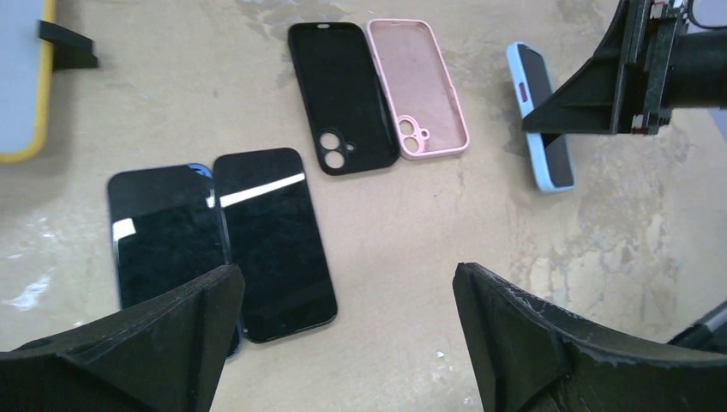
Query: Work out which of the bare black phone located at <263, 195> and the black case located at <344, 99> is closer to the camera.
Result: bare black phone
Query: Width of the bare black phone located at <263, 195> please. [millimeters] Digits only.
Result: 67
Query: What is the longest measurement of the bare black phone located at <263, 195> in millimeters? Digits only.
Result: 144
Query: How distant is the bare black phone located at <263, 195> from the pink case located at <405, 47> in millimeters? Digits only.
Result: 216
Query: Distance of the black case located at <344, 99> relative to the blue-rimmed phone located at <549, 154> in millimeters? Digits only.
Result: 203
